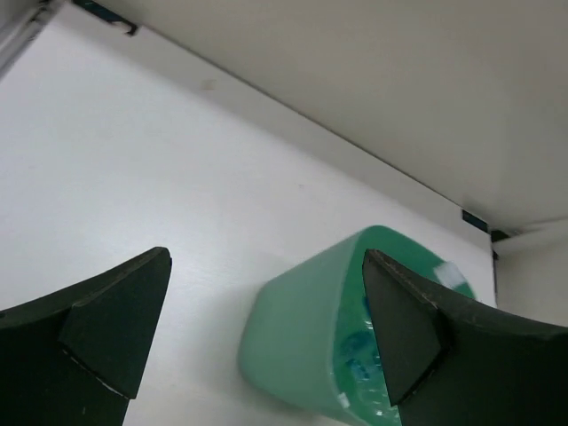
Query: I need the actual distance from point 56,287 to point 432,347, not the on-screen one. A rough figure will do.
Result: 50 cm
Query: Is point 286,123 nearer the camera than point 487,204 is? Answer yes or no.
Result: yes
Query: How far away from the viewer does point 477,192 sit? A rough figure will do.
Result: 84 cm
